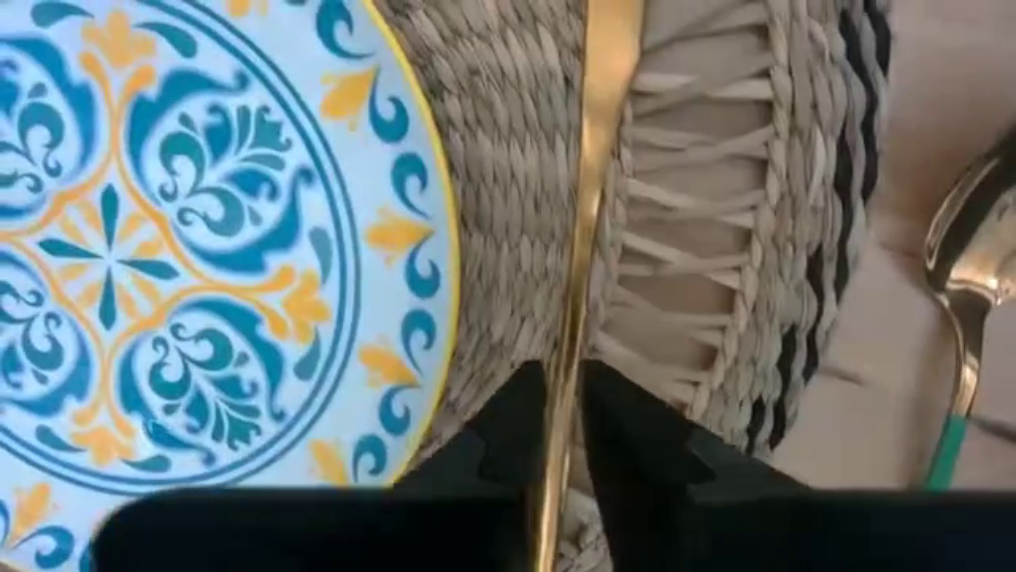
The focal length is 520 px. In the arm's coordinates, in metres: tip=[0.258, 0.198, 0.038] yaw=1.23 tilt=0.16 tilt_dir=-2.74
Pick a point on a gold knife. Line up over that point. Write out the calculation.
Gold knife: pixel (604, 159)
Where the gripper would land: (563, 319)
Gap right in the image ≈ 0.010 m
Gap up in the image ≈ 0.045 m
Image right, in the arm's axes = (cos(yaw), sin(yaw)) = (cos(1.23), sin(1.23)) = (0.334, 0.942)
Image up, in the arm's axes = (-sin(yaw), cos(yaw)) = (-0.942, 0.334)
Move = gap right · image right + gap up · image up = 0.010 · (0.334, 0.942) + 0.045 · (-0.942, 0.334) = (-0.039, 0.024) m
Goal = tip + move = (0.258, 0.198) + (-0.039, 0.024) = (0.219, 0.222) m
Length of the move = √((-0.039)² + 0.024²) = 0.046 m
Lined up to begin with (within 0.02 m)? 0.046 ≥ 0.02, so no
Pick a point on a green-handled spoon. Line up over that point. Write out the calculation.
Green-handled spoon: pixel (967, 302)
Where the gripper would land: (563, 319)
Gap right in the image ≈ 0.110 m
Gap up in the image ≈ 0.006 m
Image right, in the arm's axes = (cos(yaw), sin(yaw)) = (cos(1.23), sin(1.23)) = (0.334, 0.942)
Image up, in the arm's axes = (-sin(yaw), cos(yaw)) = (-0.942, 0.334)
Move = gap right · image right + gap up · image up = 0.110 · (0.334, 0.942) + 0.006 · (-0.942, 0.334) = (0.031, 0.106) m
Goal = tip + move = (0.258, 0.198) + (0.031, 0.106) = (0.289, 0.304) m
Length of the move = √(0.031² + 0.106²) = 0.110 m
Lined up to begin with (within 0.02 m)? 0.110 ≥ 0.02, so no
